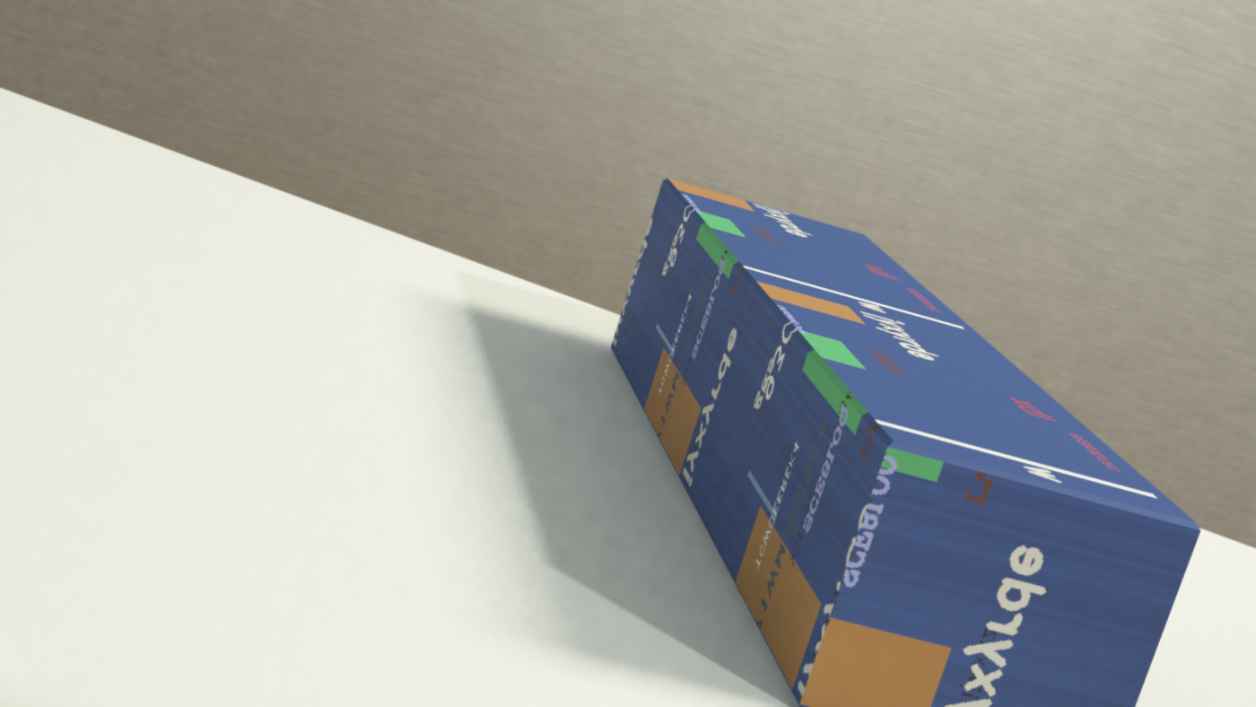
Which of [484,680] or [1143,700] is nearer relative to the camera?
[484,680]

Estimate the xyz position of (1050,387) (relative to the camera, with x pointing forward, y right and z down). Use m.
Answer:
(3.210, 0.572, 0.046)

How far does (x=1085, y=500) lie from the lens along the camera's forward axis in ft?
1.044

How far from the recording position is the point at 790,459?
0.354m

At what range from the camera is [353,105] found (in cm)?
306.9

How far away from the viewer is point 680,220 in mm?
473

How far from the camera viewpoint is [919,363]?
37.5cm

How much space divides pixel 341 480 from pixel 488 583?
38mm

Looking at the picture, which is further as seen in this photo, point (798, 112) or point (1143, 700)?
point (798, 112)

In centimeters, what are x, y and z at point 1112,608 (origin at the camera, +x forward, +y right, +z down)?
(32.3, 6.6, 3.5)

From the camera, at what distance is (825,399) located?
34.5 cm

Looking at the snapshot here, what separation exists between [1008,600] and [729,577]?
0.062 m

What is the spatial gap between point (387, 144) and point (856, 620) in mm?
2804

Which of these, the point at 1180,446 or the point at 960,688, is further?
the point at 1180,446

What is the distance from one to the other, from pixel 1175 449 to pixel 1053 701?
2.997 m

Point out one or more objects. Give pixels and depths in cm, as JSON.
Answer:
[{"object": "box", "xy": [888, 474], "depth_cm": 31.3}]

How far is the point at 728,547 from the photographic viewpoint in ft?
1.230

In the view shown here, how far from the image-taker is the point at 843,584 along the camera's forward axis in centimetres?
31.6
